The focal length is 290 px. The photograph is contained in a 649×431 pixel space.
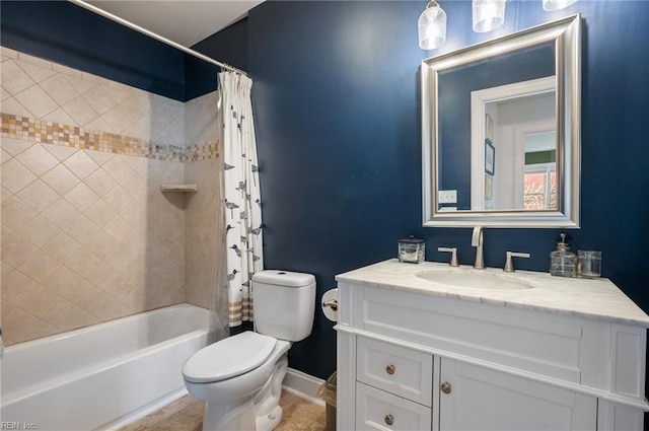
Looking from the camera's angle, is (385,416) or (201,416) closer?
(385,416)

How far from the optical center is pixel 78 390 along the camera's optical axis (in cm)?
146

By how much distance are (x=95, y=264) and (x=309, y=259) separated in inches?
62.7

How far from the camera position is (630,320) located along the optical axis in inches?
28.1

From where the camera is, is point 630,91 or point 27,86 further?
point 27,86

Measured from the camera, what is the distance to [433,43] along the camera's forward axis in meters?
1.34

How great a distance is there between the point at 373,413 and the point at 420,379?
0.27m

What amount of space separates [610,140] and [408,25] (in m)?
1.03

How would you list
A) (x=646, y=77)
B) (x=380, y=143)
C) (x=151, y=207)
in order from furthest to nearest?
1. (x=151, y=207)
2. (x=380, y=143)
3. (x=646, y=77)

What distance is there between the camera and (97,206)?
2.13 m

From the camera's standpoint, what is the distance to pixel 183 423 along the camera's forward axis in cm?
163

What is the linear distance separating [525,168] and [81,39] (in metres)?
2.93

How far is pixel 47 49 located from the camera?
1.92m

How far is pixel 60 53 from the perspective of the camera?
197cm

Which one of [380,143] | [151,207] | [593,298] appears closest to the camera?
[593,298]

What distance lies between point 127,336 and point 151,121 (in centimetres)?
173

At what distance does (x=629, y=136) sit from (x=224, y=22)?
257cm

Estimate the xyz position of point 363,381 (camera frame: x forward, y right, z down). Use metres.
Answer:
(1.17, 0.16, 0.66)

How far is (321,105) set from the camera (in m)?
1.81

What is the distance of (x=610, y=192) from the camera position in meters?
1.09

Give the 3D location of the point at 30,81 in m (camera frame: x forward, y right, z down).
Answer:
(1.84, -1.85, -0.84)

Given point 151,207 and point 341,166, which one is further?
point 151,207

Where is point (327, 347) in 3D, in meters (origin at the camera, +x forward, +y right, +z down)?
(1.82, 0.02, 0.82)
